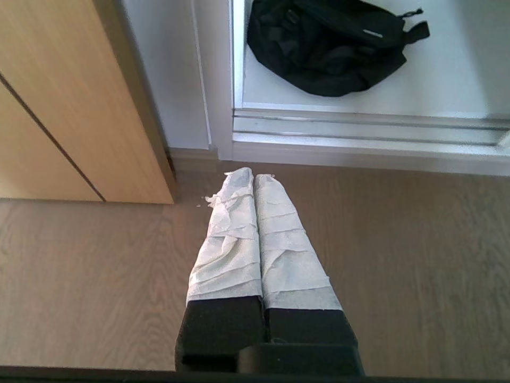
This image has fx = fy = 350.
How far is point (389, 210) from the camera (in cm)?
76.2
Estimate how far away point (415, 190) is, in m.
0.780
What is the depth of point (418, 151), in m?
0.742
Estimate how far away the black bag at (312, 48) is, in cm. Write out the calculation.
Actual span ~ 34.9 cm
Edges: (251, 48), (403, 48)
Span in the image = 403 - 251 = 152 px
Distance from the camera = focal length * actual span / span in the image = 350 * 34.9 / 152 = 80.4 cm
